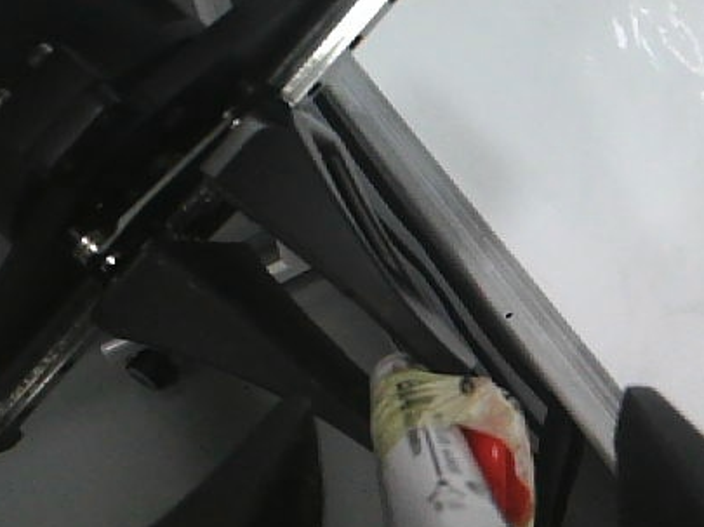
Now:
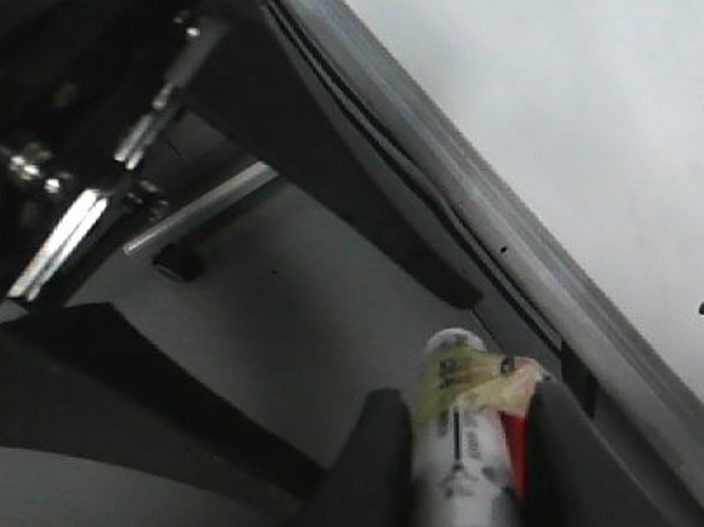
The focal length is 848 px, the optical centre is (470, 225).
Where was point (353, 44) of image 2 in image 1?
[394, 139]
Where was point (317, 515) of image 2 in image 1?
on the gripper
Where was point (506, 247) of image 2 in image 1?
[511, 313]
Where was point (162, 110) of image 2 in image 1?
moved
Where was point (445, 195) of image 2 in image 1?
[462, 268]
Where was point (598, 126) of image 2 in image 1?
[600, 214]
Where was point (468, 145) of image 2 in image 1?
[486, 227]
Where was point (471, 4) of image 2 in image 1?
[501, 112]
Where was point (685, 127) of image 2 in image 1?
[671, 218]
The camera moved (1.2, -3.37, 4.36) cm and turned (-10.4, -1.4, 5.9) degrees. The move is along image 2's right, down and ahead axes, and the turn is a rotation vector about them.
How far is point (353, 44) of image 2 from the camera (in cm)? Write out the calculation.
In image 1: (394, 139)
Lens distortion: small
Without the rotation = (394, 139) rotated by (10.4, 1.4, -5.9) degrees = (396, -13)
Disparity in y = -13 - 44 = -57 px
Pixels from centre = -13 - 225 = -238 px
Depth = (focal length * move down - pixels from centre * move ahead) / disparity = (848 * (-3.37) - (-238) * 4.36) / (-57) = (-2857.76 - (-1037.68)) / (-57) = -1820.08 / (-57) = 31.9 cm
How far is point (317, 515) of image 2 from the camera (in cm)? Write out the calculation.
In image 1: it moves with the camera, so can't triangulate
Estimated depth: about 8.1 cm
